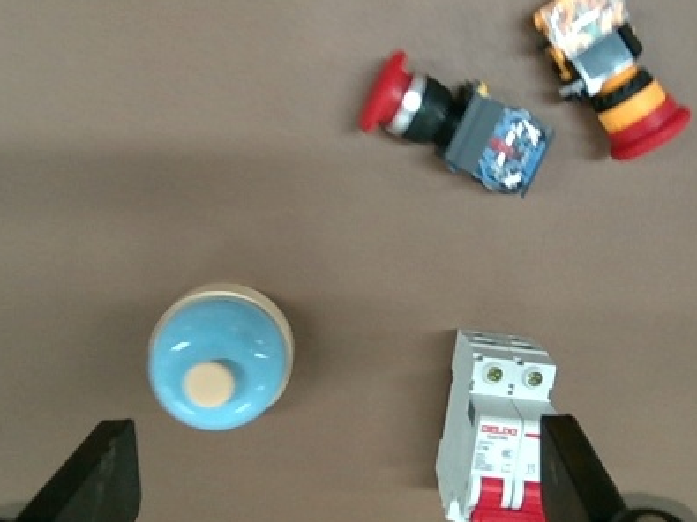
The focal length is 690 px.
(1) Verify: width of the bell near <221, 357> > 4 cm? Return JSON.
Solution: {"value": true}
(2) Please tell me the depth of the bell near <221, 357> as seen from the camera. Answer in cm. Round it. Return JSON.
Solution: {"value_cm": 29}
